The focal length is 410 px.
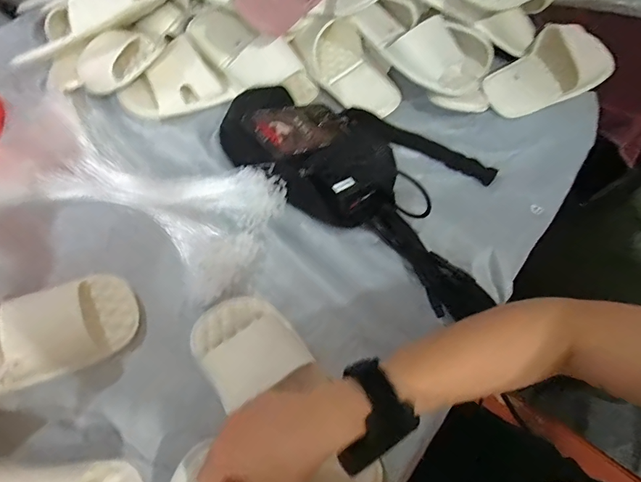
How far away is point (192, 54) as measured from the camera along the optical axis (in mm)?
619

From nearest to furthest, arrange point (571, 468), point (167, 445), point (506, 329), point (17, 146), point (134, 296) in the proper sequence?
point (506, 329) → point (167, 445) → point (134, 296) → point (571, 468) → point (17, 146)

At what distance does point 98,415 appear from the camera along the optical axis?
1.317 feet

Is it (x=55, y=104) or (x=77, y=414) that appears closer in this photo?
(x=77, y=414)

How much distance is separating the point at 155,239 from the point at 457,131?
1.423ft

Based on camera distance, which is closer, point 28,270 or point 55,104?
point 28,270

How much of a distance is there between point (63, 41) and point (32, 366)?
464 mm

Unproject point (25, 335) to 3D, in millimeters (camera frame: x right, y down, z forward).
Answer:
(-279, 89, 384)

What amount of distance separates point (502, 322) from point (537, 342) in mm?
27

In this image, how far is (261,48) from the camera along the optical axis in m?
0.57

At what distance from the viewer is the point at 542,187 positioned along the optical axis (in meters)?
0.54

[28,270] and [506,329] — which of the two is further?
[28,270]

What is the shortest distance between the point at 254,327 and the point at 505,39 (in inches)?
22.78

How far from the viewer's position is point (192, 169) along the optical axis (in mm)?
546

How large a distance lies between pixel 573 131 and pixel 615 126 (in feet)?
0.30

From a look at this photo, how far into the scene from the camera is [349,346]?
0.41 metres

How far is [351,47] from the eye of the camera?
0.65 m

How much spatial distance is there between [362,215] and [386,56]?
0.27 m

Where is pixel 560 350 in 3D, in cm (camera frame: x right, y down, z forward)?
(17.5, 8.0, 29.5)

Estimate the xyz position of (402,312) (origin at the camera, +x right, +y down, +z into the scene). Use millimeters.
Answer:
(89, 77, 437)

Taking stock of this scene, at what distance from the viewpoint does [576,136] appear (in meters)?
0.58

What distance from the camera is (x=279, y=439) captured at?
279 millimetres

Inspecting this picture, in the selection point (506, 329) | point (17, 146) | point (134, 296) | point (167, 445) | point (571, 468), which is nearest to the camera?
point (506, 329)
